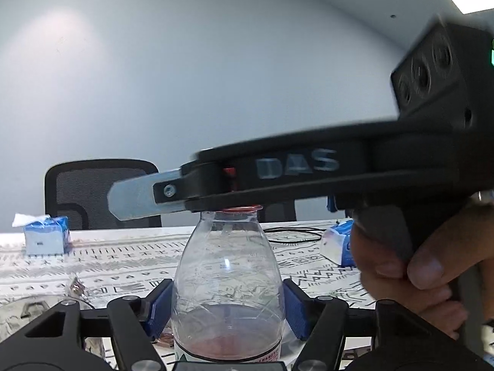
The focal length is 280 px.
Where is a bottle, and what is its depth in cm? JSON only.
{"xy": [228, 309], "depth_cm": 11.4}
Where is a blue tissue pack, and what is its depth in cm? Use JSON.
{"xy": [337, 237], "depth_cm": 56.9}
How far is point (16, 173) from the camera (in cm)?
129.7
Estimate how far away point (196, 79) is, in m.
1.66
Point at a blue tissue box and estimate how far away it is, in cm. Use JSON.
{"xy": [47, 237], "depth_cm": 55.3}
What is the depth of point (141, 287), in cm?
43.0
